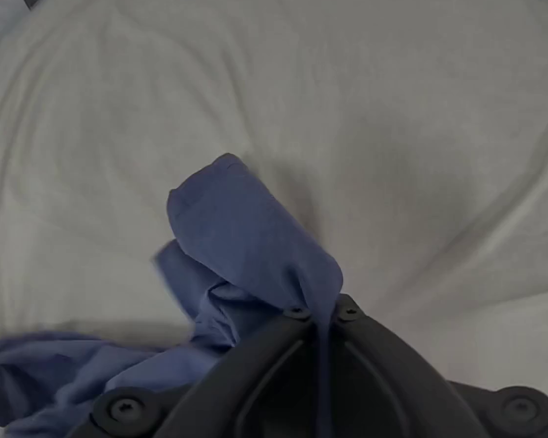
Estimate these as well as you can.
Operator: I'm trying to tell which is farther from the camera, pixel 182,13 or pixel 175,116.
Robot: pixel 182,13
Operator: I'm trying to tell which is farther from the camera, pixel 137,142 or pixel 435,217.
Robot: pixel 137,142
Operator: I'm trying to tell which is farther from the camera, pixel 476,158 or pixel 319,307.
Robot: pixel 476,158
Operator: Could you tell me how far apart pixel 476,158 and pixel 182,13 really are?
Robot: 42.4cm
